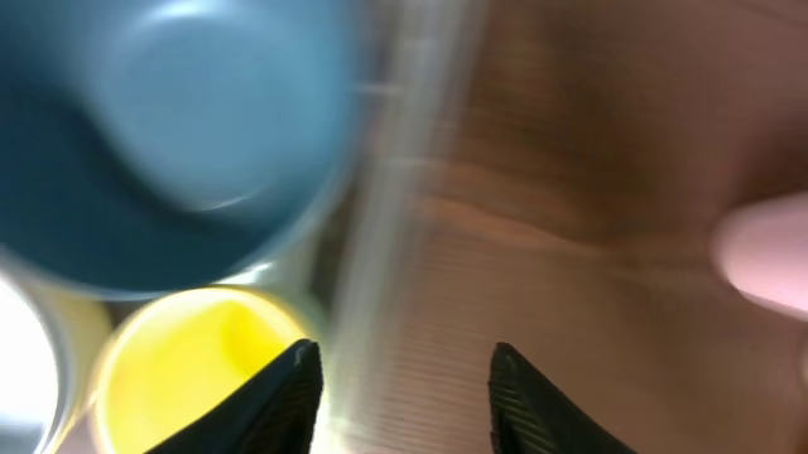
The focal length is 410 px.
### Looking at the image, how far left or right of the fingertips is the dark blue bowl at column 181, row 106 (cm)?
left 12

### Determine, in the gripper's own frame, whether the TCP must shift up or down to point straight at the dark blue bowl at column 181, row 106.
up

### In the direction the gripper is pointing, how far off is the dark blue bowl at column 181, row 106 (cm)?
16

